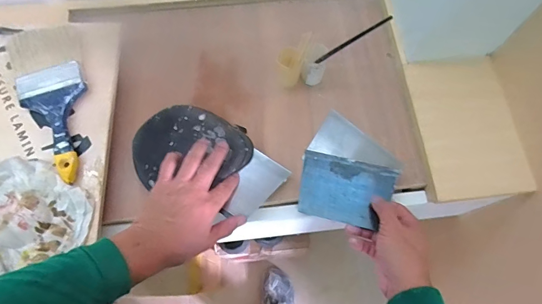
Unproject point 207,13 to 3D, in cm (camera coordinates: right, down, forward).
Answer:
(-11.5, -25.2, 67.0)

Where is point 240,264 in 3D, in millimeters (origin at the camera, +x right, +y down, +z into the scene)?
(-107, 392, 1283)

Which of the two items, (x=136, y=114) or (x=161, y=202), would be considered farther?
(x=136, y=114)

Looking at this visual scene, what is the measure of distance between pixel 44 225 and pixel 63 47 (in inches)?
10.53

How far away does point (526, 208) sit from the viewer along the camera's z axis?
2.086 feet

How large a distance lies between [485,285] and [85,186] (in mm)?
754

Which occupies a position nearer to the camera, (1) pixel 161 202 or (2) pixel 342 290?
(1) pixel 161 202

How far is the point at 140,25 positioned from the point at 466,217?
0.715m

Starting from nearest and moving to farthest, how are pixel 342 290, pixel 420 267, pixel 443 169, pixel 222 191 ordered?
pixel 420 267
pixel 222 191
pixel 443 169
pixel 342 290

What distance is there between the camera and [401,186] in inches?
22.26

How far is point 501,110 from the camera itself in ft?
1.863

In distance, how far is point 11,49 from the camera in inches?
22.57

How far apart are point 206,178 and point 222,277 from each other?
35.11 inches

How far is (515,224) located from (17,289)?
0.738 metres

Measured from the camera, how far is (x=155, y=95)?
60.6cm

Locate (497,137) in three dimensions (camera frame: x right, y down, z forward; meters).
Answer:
(0.346, -0.022, 0.561)

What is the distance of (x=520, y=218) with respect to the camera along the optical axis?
647 mm

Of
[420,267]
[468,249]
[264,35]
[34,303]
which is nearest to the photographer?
[34,303]

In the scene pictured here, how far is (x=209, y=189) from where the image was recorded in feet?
1.586

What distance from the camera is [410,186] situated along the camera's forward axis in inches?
22.35

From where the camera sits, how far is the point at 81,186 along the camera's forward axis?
51.3cm

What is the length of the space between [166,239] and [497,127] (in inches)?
19.90

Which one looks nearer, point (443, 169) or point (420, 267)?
point (420, 267)
